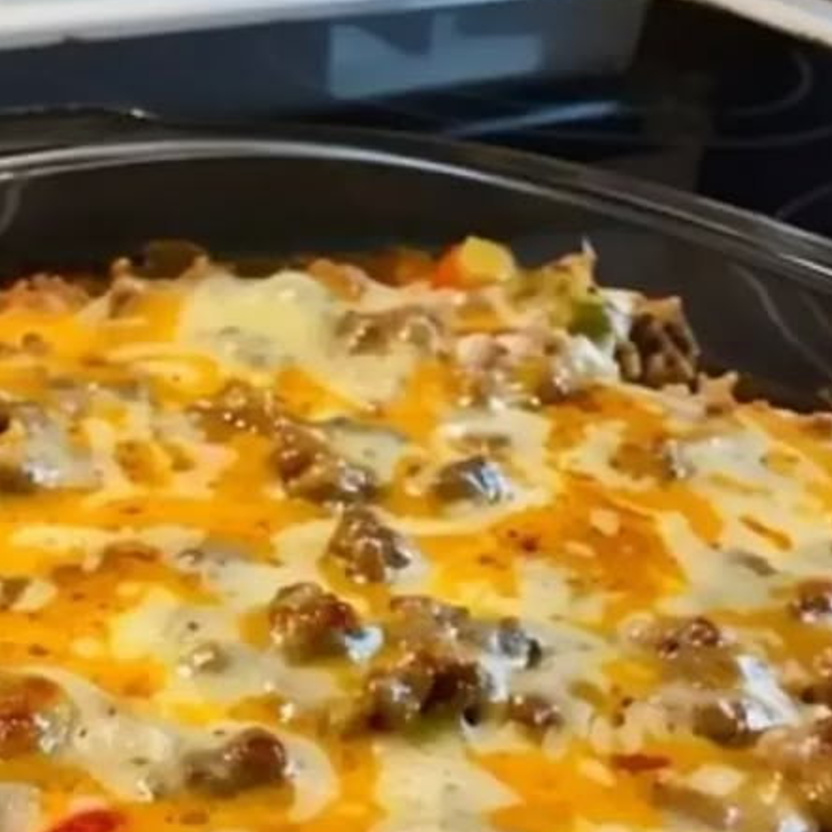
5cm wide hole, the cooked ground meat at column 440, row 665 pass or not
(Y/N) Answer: Y
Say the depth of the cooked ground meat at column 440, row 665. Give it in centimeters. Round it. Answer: ~52cm
